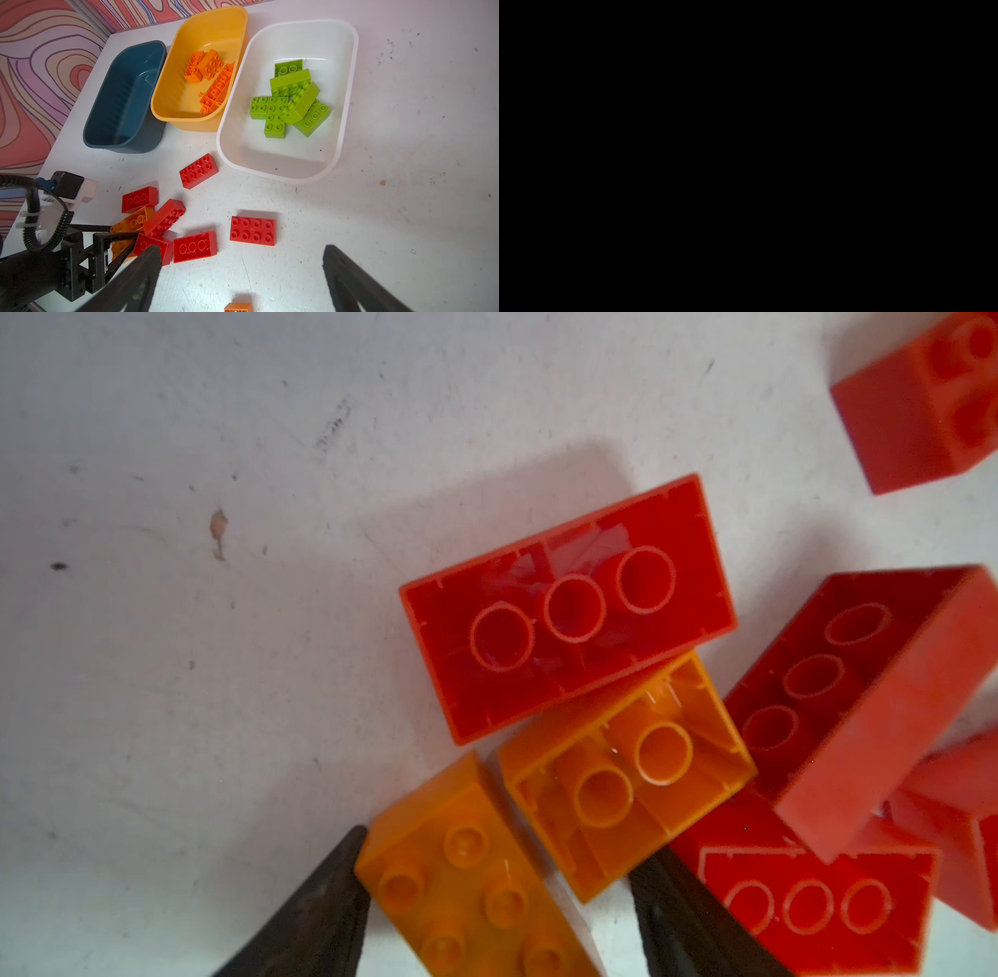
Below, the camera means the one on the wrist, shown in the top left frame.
In this picture, how far from the camera is the studs-up red lego near x=252, y=234?
Options: 243 millimeters | 384 millimeters
-> 243 millimeters
Work out how long the studs-up red lego near x=252, y=234 is.
Options: 30 millimeters | 13 millimeters | 65 millimeters | 6 millimeters
-> 65 millimeters
